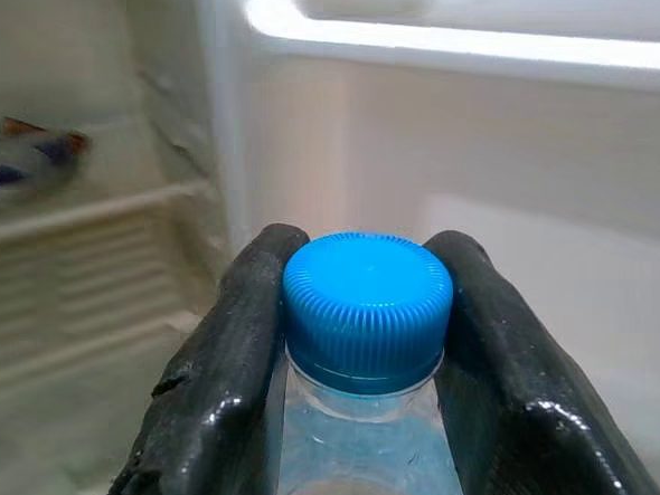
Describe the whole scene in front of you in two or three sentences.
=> My two black gripper fingers are on either side of a clear bottle with a ribbed blue cap. Behind it are pale, smooth walls that look like the inside of a refrigerator, with a bright white strip near the top. On the left, a blurry item with dark blue and reddish-orange parts sits on a shelf.
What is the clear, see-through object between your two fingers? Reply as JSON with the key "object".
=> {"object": "bottle"}
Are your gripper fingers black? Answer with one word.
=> Yes
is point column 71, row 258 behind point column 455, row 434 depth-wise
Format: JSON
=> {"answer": true}
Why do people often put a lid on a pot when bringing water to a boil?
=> A lid traps heat and steam, so the water boils sooner.
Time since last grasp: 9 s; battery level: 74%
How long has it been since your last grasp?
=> It has been 9 seconds since my last grasp.
